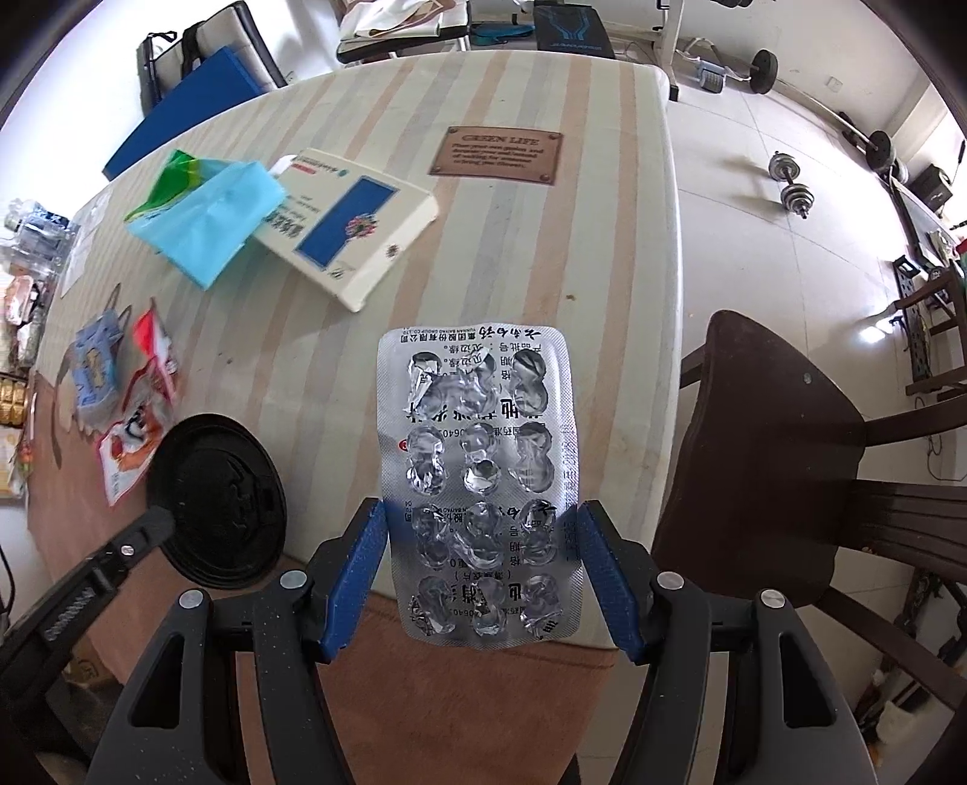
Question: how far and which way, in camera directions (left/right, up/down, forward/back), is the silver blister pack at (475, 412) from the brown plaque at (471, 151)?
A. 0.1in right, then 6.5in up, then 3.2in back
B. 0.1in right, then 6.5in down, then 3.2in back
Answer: B. 0.1in right, then 6.5in down, then 3.2in back

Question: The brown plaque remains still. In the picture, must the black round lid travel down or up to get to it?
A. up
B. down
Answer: A. up

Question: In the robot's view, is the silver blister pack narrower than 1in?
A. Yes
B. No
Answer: B. No

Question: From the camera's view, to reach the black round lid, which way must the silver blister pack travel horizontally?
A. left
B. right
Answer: A. left

